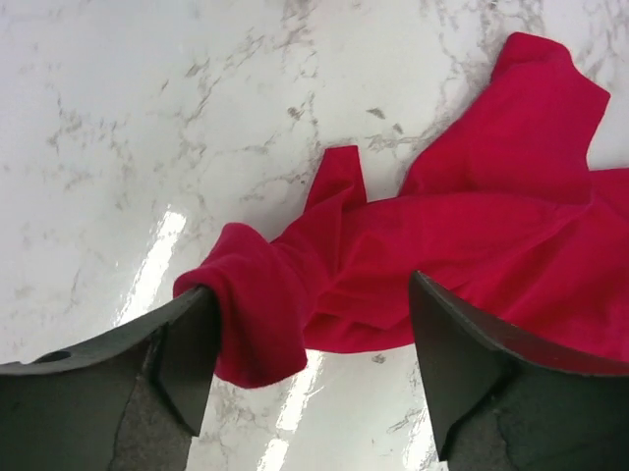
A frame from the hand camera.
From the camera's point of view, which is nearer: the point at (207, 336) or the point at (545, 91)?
It looks like the point at (207, 336) is nearer.
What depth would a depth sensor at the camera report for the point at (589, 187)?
The camera is 29.8 cm from the point at (589, 187).
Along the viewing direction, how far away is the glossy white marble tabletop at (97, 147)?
I'd estimate 24.3 cm.
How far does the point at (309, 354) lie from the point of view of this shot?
Roughly 27.4 cm.
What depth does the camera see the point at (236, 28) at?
Looks like 26.4 cm.
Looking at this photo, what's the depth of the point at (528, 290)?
It's 29.3 cm away.
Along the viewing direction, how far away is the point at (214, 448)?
It's 25.8 cm away.
